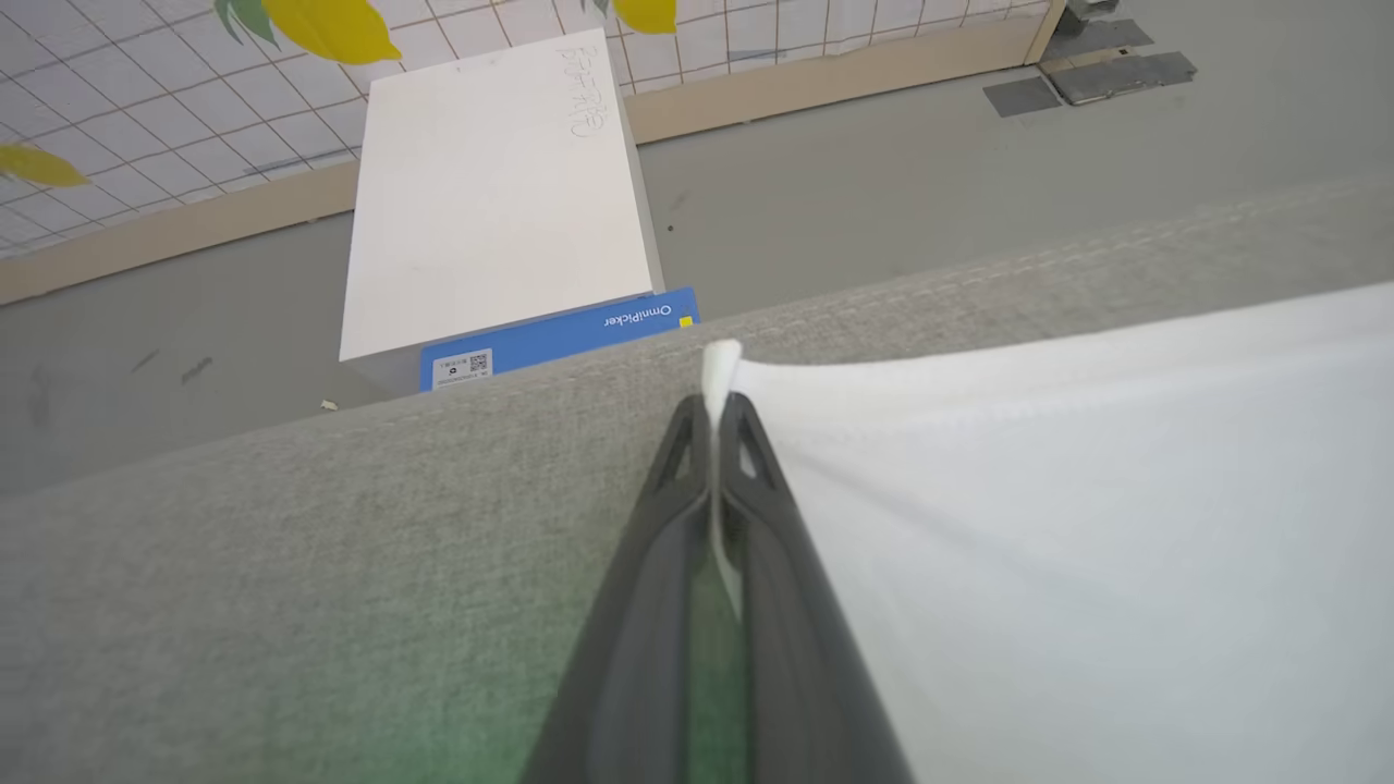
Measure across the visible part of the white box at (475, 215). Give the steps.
Physical size ≈ 22.7 cm
Opposite edges: (352, 245), (640, 177)
Apparent size = √((640 - 352)² + (245 - 177)²) = 296 px
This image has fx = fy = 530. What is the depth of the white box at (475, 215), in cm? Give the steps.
Depth = focal length · physical size / apparent size = 530 · 22.7 / 296 = 40.6 cm
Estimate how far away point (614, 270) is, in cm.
36.3
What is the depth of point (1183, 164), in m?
0.525
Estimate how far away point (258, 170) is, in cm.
53.2
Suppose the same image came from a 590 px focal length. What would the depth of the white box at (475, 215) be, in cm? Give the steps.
Depth = focal length · physical size / apparent size = 590 · 22.7 / 296 = 45.2 cm
